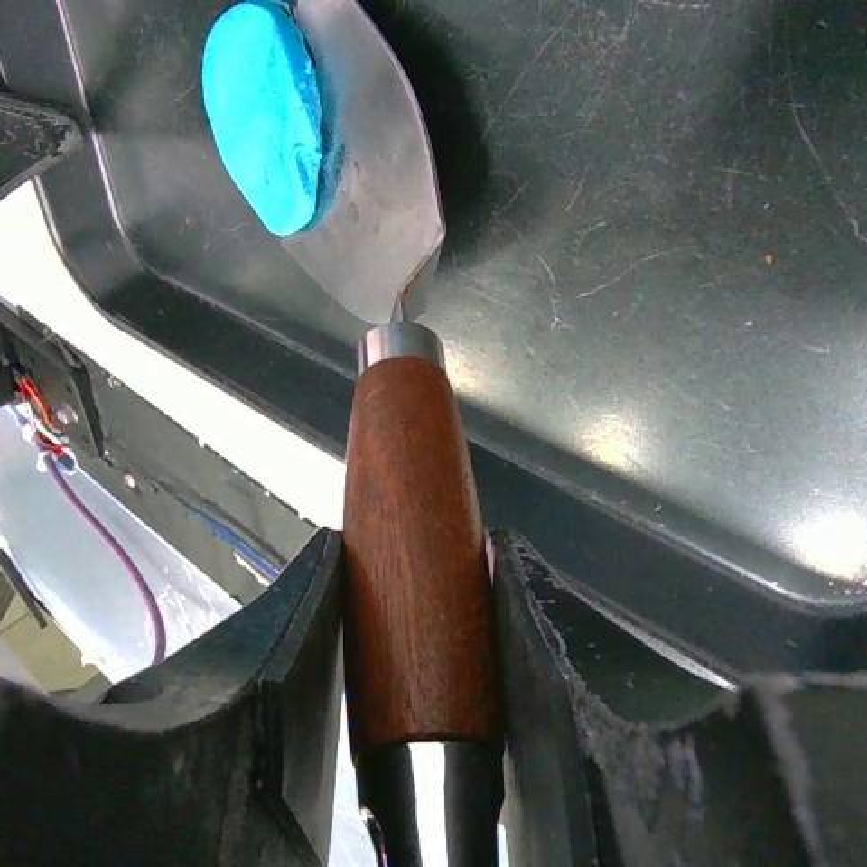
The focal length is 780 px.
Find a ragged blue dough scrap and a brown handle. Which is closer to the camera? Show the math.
Ragged blue dough scrap: at (261, 89), depth: about 21.6 cm
Brown handle: at (419, 649), depth: about 11.1 cm
Compare the depths: 11.1 < 21.6
Closer to the camera: brown handle
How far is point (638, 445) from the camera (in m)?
0.21
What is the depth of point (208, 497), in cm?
42.4
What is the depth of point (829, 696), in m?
0.03
